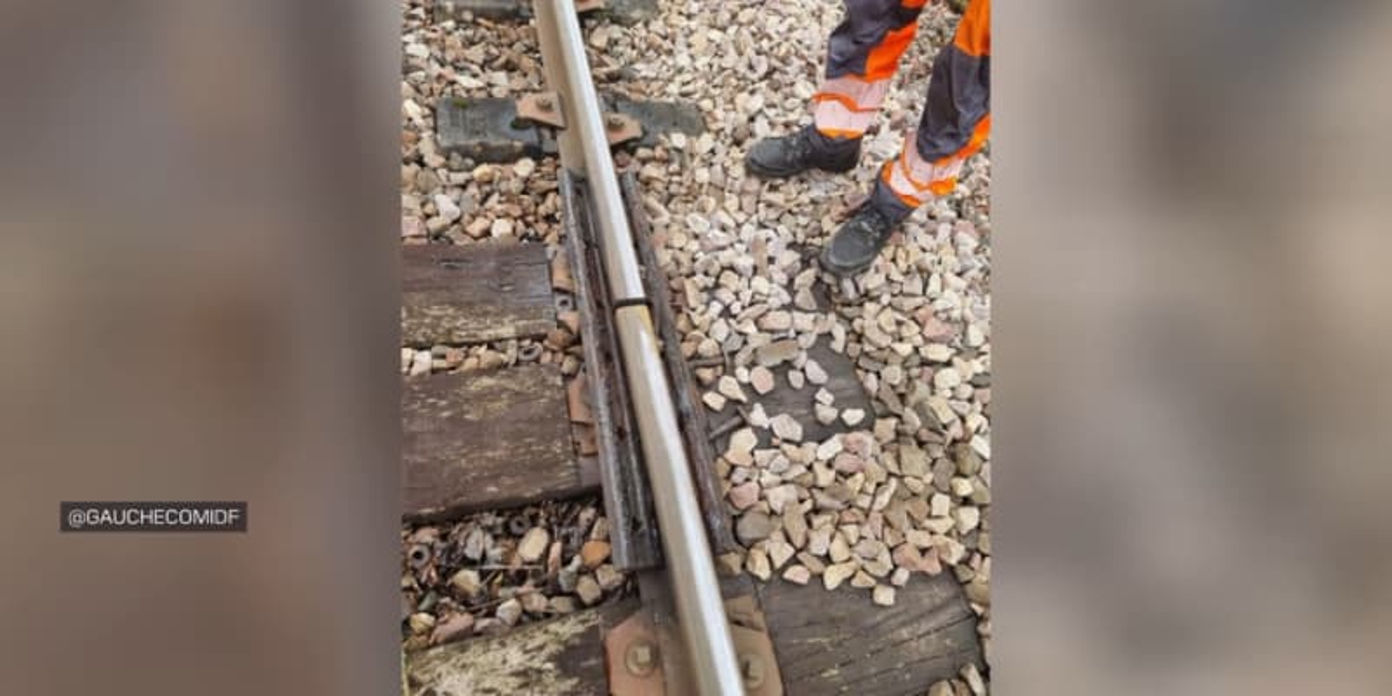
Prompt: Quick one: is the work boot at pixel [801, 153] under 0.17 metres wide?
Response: yes

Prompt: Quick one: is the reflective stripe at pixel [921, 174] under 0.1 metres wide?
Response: no

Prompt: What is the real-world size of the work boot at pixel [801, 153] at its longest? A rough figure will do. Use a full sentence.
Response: In real life, the work boot at pixel [801, 153] is about 0.3 metres long.

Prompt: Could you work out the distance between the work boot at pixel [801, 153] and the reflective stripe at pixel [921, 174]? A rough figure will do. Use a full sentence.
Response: The Euclidean distance from the work boot at pixel [801, 153] to the reflective stripe at pixel [921, 174] measures 0.3 metres.

